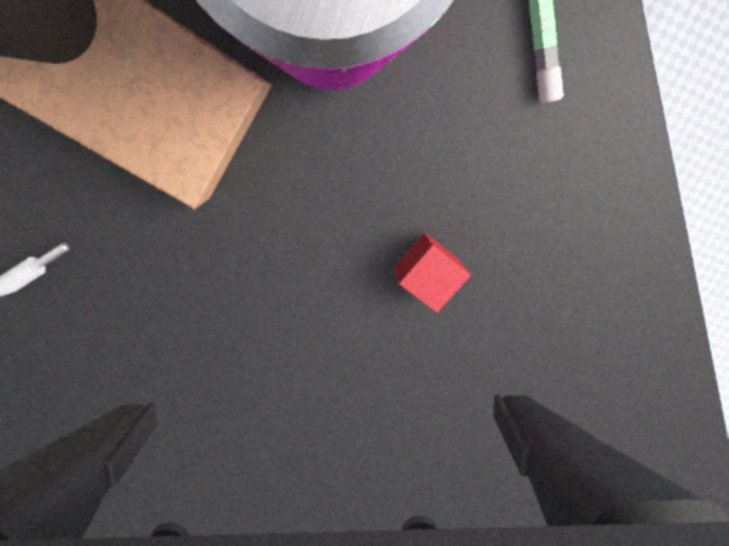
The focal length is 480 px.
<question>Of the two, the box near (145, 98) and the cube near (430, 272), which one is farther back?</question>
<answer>It's the cube.</answer>
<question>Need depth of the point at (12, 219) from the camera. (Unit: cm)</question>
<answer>21.4 cm.</answer>
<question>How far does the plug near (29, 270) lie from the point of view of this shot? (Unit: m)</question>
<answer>I'd estimate 0.213 m.</answer>
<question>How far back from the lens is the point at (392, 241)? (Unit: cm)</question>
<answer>Approximately 22.7 cm.</answer>
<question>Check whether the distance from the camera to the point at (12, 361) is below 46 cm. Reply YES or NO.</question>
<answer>YES</answer>
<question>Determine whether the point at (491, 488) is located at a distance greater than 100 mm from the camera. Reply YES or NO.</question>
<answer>YES</answer>
